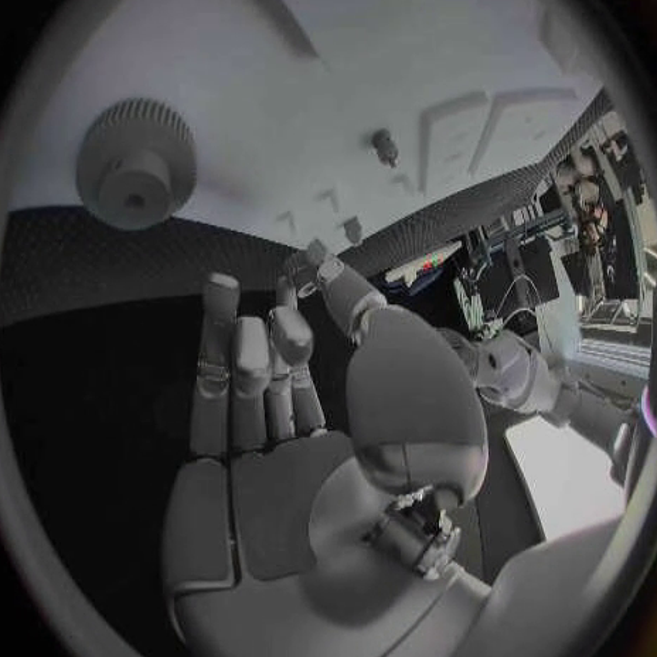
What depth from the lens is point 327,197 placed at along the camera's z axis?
15.1 cm

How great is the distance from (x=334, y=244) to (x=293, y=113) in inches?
7.38

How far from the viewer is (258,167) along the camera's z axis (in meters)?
0.095

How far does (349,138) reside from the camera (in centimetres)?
9.6

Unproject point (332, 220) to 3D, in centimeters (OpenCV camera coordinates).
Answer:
(0.4, -9.2, 19.1)

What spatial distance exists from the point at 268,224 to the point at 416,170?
145 mm

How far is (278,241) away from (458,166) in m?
0.199

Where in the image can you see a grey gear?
(136,162)

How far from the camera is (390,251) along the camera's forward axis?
0.426 metres

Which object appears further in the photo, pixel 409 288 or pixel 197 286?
pixel 409 288

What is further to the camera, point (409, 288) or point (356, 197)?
point (409, 288)

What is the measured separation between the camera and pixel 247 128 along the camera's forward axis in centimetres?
6.8

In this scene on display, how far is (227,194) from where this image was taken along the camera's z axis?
103 millimetres

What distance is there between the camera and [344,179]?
0.134m

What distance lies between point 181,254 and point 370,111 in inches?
6.83

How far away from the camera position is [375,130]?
95mm

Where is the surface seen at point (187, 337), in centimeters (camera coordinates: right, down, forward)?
(-20.6, 1.2, 23.5)

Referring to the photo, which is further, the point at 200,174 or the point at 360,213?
the point at 360,213
